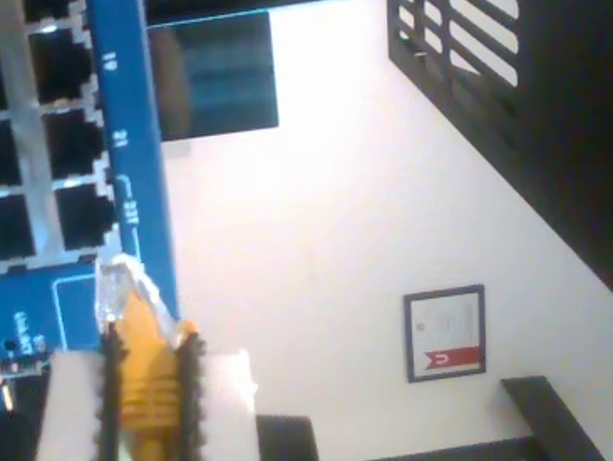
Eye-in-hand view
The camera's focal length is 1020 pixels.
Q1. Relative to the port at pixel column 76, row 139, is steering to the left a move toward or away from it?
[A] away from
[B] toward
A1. [B]

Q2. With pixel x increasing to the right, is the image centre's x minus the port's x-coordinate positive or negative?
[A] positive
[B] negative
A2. [A]

